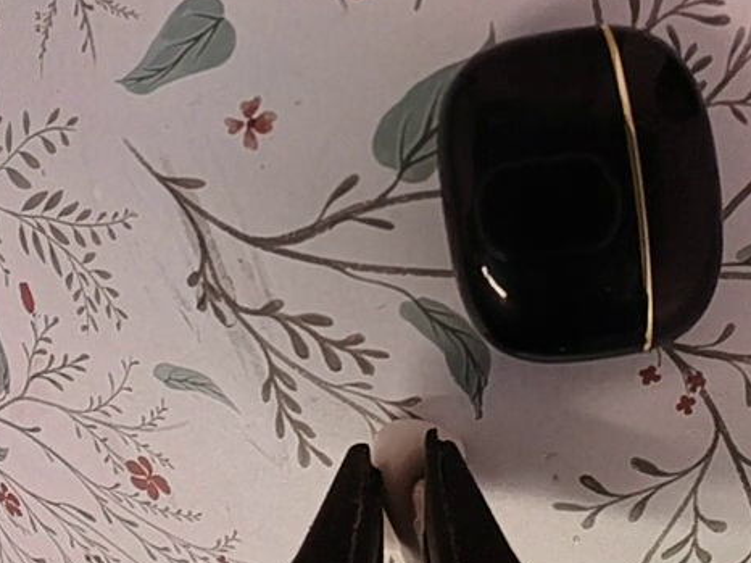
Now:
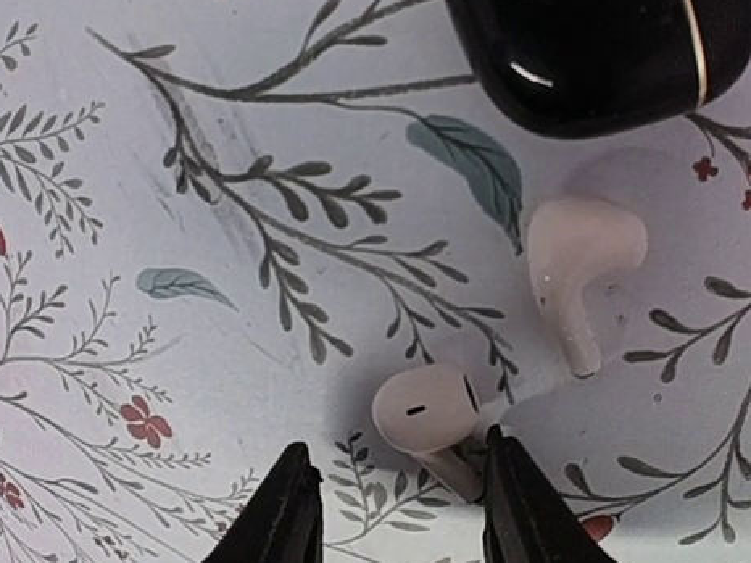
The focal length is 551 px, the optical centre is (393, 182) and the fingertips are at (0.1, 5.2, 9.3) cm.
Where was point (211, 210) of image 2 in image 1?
[226, 331]
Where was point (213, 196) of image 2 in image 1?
[229, 320]
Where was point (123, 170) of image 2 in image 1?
[150, 277]
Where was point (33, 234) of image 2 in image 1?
[61, 305]
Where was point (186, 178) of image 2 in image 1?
[206, 299]
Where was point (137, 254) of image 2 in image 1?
[156, 348]
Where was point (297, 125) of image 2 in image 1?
[308, 281]
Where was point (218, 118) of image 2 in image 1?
[239, 257]
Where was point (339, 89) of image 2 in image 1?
[347, 259]
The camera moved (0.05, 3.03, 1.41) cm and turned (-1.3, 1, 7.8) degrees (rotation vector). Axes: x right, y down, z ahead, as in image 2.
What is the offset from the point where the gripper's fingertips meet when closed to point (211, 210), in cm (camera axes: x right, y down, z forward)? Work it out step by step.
Same point in image 1: (226, 331)
Lens distortion: too large to triangulate
Estimated depth ≈ 10.3 cm
Right of the camera = (x − centre x) × depth ÷ focal length = (211 − 393) × 10.3 ÷ 551 = -3.4 cm
Down from the camera = (y − centre y) × depth ÷ focal length = (210 − 182) × 10.3 ÷ 551 = 0.5 cm
Offset = (right, down, depth) − fingertips = (-3.4, 0.5, 10.3) − (0.1, 5.2, 9.3) = (-3.5, -4.7, 1.0) cm
Would the fingertips close on that exact spot? no
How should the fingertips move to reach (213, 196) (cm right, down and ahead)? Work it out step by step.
Same point in image 1: (229, 320)
Lens distortion: small
Corrected for the turn = (229, 320) rotated by (1.3, -1, -7.8) degrees = (239, 329)
Disparity in y = 329 − 196 = 133 px
Pixels from centre = 329 − 182 = 147 px
Depth = (focal length × move down − pixels from centre × move ahead) ÷ disparity = (551 × 3.03 − 147 × 1.41) ÷ 133 = (1669.53 − 207.27) ÷ 133 = 1462.26 ÷ 133 = 11.0 cm
Right of the camera = (x − centre x) × depth ÷ focal length = (213 − 393) × 11.0 ÷ 551 = -3.6 cm
Down from the camera = (y − centre y) × depth ÷ focal length = (196 − 182) × 11.0 ÷ 551 = 0.3 cm
Offset = (right, down, depth) − fingertips = (-3.6, 0.3, 11.0) − (0.1, 5.2, 9.3) = (-3.7, -4.9, 1.7) cm
Would the fingertips close on that exact spot? no
